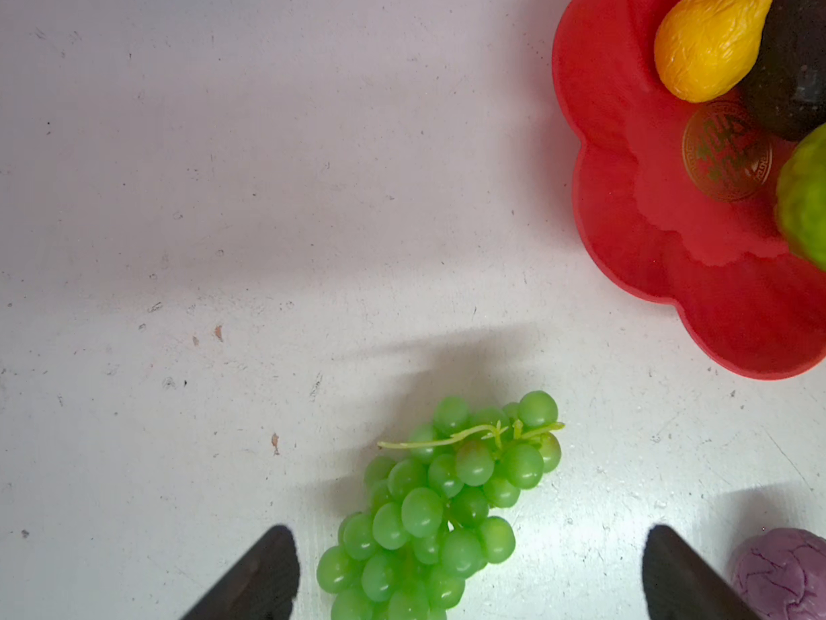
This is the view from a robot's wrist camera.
Q: Looking through the wrist camera, on which side of the gripper would you not find the veined purple ball: right or left?
A: Left.
Q: Sideways bump of the veined purple ball with the gripper: leading edge is left or right, camera view?
A: Right.
